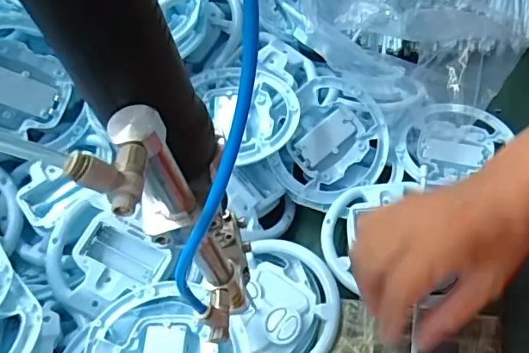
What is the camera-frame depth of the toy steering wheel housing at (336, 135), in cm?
43.6
